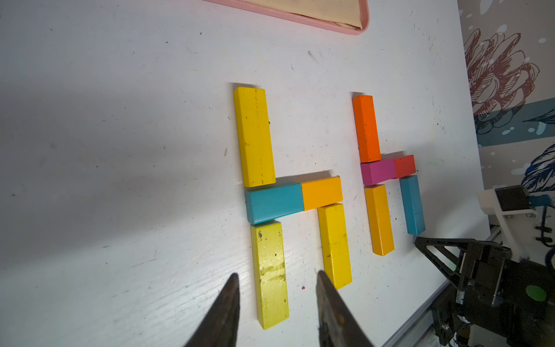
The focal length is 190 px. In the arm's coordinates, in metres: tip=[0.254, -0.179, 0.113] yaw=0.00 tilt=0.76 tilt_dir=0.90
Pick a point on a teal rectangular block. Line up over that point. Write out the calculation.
Teal rectangular block: at (270, 203)
Where the gripper would land: (221, 238)
Error right in the picture ~ 0.043 m
Error up in the picture ~ 0.030 m
Picture right, in the arm's axes = (cos(yaw), sin(yaw)) = (cos(0.00), sin(0.00)) = (1.000, 0.000)
Picture up, in the arm's axes = (-sin(yaw), cos(yaw)) = (0.000, 1.000)
Move = error right * picture right + error up * picture up = 0.043 * (1.000, 0.000) + 0.030 * (0.000, 1.000) = (0.043, 0.030) m
Goal = tip + move = (0.254, -0.179) + (0.043, 0.030) = (0.297, -0.149) m
Length of the move = sqrt(0.043**2 + 0.030**2) = 0.052 m
Lined up to begin with (within 0.02 m)? 0.052 >= 0.02, so no
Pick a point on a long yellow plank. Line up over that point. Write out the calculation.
Long yellow plank: at (330, 213)
Where the gripper would land: (221, 238)
Error right in the picture ~ 0.122 m
Error up in the picture ~ 0.016 m
Picture right, in the arm's axes = (cos(yaw), sin(yaw)) = (cos(0.00), sin(0.00)) = (1.000, 0.000)
Picture up, in the arm's axes = (-sin(yaw), cos(yaw)) = (0.000, 1.000)
Move = error right * picture right + error up * picture up = 0.122 * (1.000, 0.000) + 0.016 * (0.000, 1.000) = (0.122, 0.016) m
Goal = tip + move = (0.254, -0.179) + (0.122, 0.016) = (0.376, -0.163) m
Length of the move = sqrt(0.122**2 + 0.016**2) = 0.123 m
Lined up to begin with (within 0.02 m)? 0.123 >= 0.02, so no
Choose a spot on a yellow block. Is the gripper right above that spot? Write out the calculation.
Yellow block: at (270, 282)
Where the gripper would land: (221, 238)
Error right in the picture ~ 0.044 m
Error up in the picture ~ -0.041 m
Picture right, in the arm's axes = (cos(yaw), sin(yaw)) = (cos(0.00), sin(0.00)) = (1.000, 0.000)
Picture up, in the arm's axes = (-sin(yaw), cos(yaw)) = (0.000, 1.000)
Move = error right * picture right + error up * picture up = 0.044 * (1.000, 0.000) + (-0.041) * (0.000, 1.000) = (0.044, -0.041) m
Goal = tip + move = (0.254, -0.179) + (0.044, -0.041) = (0.298, -0.220) m
Length of the move = sqrt(0.044**2 + (-0.041)**2) = 0.060 m
Lined up (within 0.02 m)? 0.060 >= 0.02, so no
